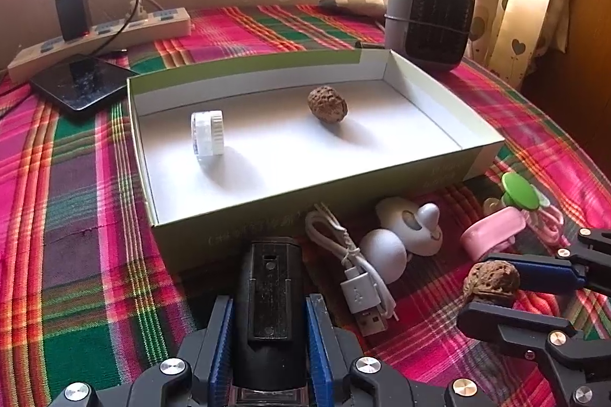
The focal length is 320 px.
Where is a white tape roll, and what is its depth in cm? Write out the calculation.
Location: (206, 124)
Edges: (205, 111), (209, 156)
Size in pixels = sqrt((209 - 205)^2 + (156 - 111)^2) = 45 px
Actual size: about 2.7 cm
Depth = focal length * actual size / size in pixels = 320 * 2.7 / 45 = 19.2 cm
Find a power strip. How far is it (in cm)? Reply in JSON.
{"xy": [159, 25], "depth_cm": 33.1}
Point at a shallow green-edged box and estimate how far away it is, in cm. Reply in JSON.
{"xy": [408, 138], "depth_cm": 22.8}
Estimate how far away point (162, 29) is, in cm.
33.5
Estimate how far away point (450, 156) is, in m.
0.166
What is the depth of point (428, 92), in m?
0.242
